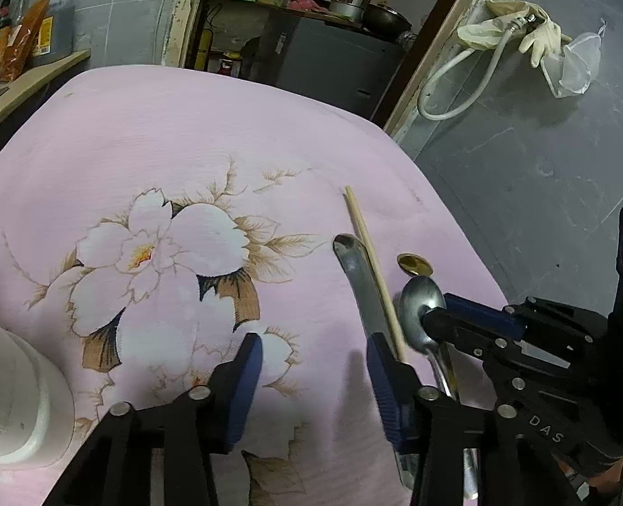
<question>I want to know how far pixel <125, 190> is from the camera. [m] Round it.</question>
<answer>It's about 0.14 m away.</answer>
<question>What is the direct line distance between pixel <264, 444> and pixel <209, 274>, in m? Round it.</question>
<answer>Looks like 0.09 m.</answer>
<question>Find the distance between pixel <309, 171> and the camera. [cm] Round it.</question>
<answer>Close to 22 cm.</answer>
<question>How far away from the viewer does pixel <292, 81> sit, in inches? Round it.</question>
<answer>37 in from the camera.</answer>
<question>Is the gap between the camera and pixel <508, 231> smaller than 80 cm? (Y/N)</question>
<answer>Y.</answer>
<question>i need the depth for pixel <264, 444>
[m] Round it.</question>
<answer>Looks like 0.09 m.</answer>
